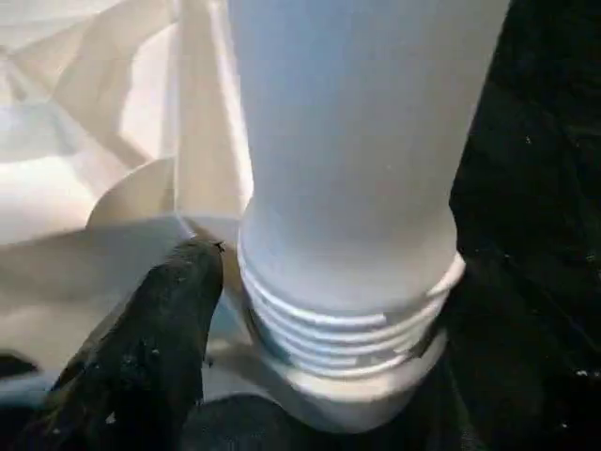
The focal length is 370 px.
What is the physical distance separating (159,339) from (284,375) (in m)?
0.026

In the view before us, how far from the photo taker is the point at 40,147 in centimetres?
22.8

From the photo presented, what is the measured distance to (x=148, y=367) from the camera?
62 mm

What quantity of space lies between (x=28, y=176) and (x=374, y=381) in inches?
9.20

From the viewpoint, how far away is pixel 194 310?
7.5 cm

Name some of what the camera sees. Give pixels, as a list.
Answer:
- upright leg (346,170)

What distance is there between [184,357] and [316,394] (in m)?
0.027

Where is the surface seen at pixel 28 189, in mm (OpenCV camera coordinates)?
(-153, -23, 208)

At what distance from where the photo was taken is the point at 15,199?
0.662 feet

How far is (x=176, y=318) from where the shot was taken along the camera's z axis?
0.228 feet

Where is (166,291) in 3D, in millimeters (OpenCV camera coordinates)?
(-26, 12, 72)

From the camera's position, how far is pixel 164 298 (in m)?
0.071

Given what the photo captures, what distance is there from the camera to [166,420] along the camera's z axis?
0.209 feet

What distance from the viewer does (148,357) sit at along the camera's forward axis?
6.2 cm
